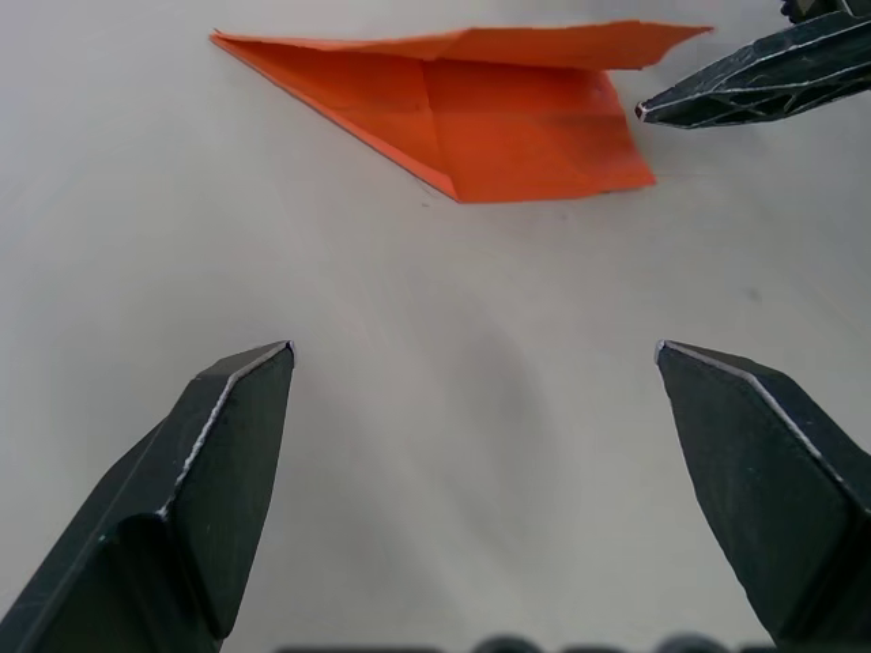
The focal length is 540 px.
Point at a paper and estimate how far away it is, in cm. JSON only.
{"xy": [494, 114], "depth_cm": 19.0}
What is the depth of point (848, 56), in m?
0.15
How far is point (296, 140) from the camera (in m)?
0.17
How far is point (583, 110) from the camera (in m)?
0.20
